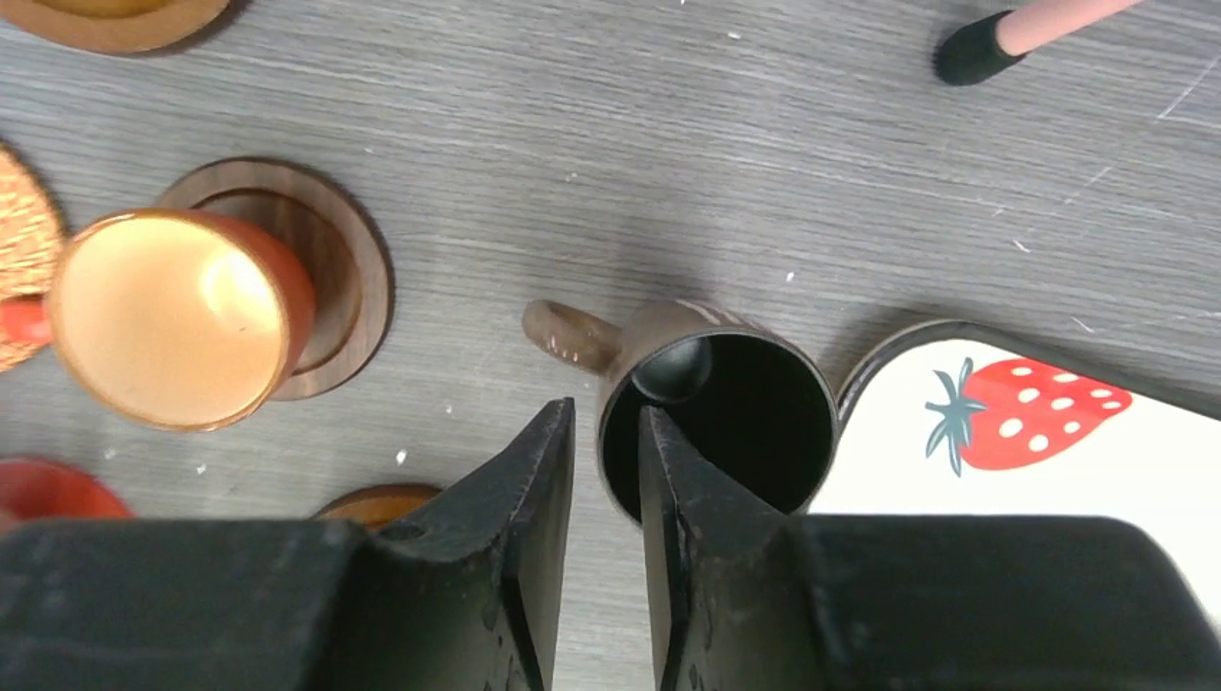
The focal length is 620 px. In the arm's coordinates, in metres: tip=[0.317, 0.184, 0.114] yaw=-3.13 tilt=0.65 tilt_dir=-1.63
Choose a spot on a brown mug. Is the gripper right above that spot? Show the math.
Brown mug: at (693, 360)
Going straight down, the gripper lands at: (600, 408)
Gap right in the picture ≈ 0.039 m
Gap up in the picture ≈ -0.010 m (measured in the arm's xy plane; from this camera angle, the point appears above the landing spot)
Picture right, in the arm's axes = (cos(yaw), sin(yaw)) = (cos(-3.13), sin(-3.13)) = (-1.000, -0.012)
Picture up, in the arm's axes = (-sin(yaw), cos(yaw)) = (0.012, -1.000)
Move = gap right × picture right + gap up × picture up = 0.039 × (-1.000, -0.012) + (-0.010) × (0.012, -1.000) = (-0.039, 0.010) m
Goal = tip + move = (0.317, 0.184) + (-0.039, 0.010) = (0.278, 0.194) m
Distance to move = √((-0.039)² + 0.010²) = 0.040 m
Lined up (within 0.02 m)? 0.040 ≥ 0.02, so no
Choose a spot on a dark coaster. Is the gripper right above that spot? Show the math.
Dark coaster: at (265, 193)
Going straight down, the gripper lands at: (600, 408)
Gap right in the picture ≈ -0.114 m
Gap up in the picture ≈ 0.053 m
Picture right, in the arm's axes = (cos(yaw), sin(yaw)) = (cos(-3.13), sin(-3.13)) = (-1.000, -0.012)
Picture up, in the arm's axes = (-sin(yaw), cos(yaw)) = (0.012, -1.000)
Move = gap right × picture right + gap up × picture up = -0.114 × (-1.000, -0.012) + 0.053 × (0.012, -1.000) = (0.115, -0.052) m
Goal = tip + move = (0.317, 0.184) + (0.115, -0.052) = (0.432, 0.132) m
Distance to move = √(0.115² + (-0.052)²) = 0.126 m
Lined up (within 0.02 m)? 0.126 ≥ 0.02, so no
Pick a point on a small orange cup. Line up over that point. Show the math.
Small orange cup: at (176, 308)
Going straight down, the gripper lands at: (600, 408)
Gap right in the picture ≈ -0.118 m
Gap up in the picture ≈ 0.021 m
Picture right, in the arm's axes = (cos(yaw), sin(yaw)) = (cos(-3.13), sin(-3.13)) = (-1.000, -0.012)
Picture up, in the arm's axes = (-sin(yaw), cos(yaw)) = (0.012, -1.000)
Move = gap right × picture right + gap up × picture up = -0.118 × (-1.000, -0.012) + 0.021 × (0.012, -1.000) = (0.118, -0.020) m
Goal = tip + move = (0.317, 0.184) + (0.118, -0.020) = (0.435, 0.164) m
Distance to move = √(0.118² + (-0.020)²) = 0.120 m
Already lined up (within 0.02 m)? 0.120 ≥ 0.02, so no
